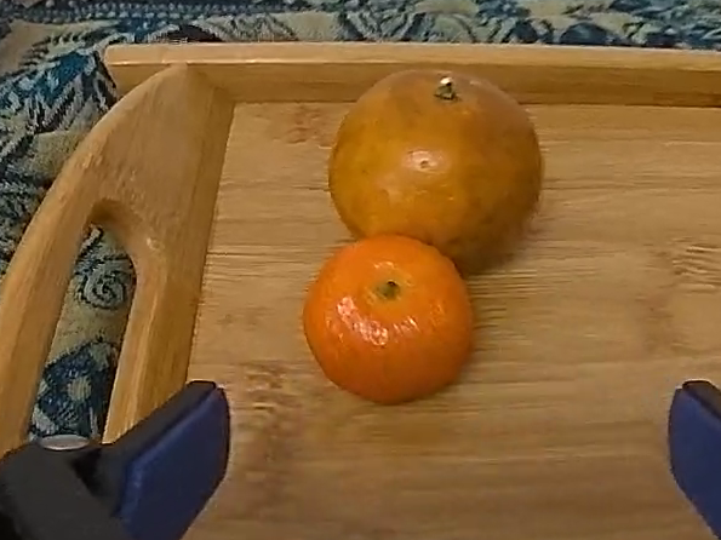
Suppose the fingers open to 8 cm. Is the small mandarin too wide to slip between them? No
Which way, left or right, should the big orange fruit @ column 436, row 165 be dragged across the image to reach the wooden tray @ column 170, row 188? Left
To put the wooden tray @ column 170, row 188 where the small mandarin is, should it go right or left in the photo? Right
